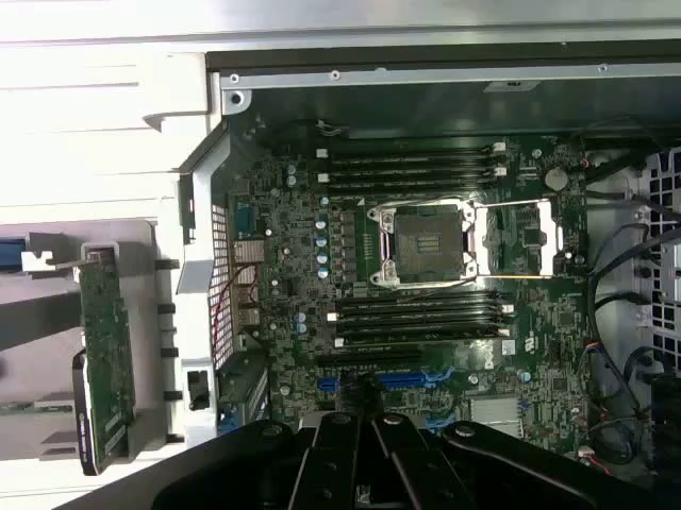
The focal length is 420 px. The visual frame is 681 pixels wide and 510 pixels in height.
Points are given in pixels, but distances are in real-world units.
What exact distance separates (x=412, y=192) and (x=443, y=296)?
0.09 metres

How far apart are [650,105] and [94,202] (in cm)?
44.6

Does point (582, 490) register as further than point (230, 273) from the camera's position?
No

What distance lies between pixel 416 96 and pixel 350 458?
0.21 metres

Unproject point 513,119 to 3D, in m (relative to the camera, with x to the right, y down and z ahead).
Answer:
(0.133, -0.107, 0.318)

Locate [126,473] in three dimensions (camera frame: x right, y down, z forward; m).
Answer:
(-0.194, 0.194, 0.376)

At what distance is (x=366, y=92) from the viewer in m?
0.23

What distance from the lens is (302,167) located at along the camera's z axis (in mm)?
355

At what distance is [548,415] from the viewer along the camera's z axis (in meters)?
0.37

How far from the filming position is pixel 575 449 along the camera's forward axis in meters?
0.37

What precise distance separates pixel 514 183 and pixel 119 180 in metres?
0.35

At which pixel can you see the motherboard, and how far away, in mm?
[426, 266], 360 mm

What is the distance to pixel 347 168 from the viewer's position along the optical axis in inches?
13.94

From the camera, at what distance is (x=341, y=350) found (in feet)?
1.18

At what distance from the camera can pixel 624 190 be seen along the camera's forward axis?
1.255 ft

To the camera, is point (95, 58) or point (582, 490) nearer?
point (582, 490)

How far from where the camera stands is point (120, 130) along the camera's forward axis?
370 mm

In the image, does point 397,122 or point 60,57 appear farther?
point 60,57
